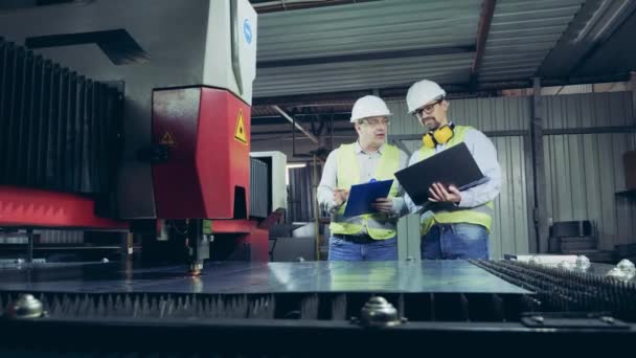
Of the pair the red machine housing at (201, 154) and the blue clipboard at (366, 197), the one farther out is the blue clipboard.
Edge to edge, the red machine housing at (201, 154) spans thirty-nine centimetres.
